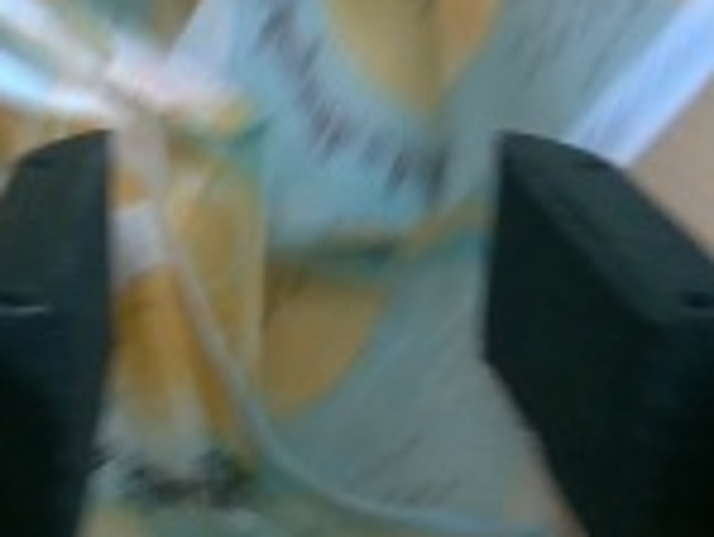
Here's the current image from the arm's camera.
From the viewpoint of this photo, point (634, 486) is 7.8 centimeters away.
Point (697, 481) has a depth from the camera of 7.8 centimeters.
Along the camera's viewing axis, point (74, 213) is 8.4 centimeters out.
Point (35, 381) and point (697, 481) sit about 4.6 centimeters from each other.
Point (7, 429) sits 7.3 centimeters from the camera.
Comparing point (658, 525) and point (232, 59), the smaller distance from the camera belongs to point (658, 525).
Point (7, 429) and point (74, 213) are 1.9 centimeters apart.
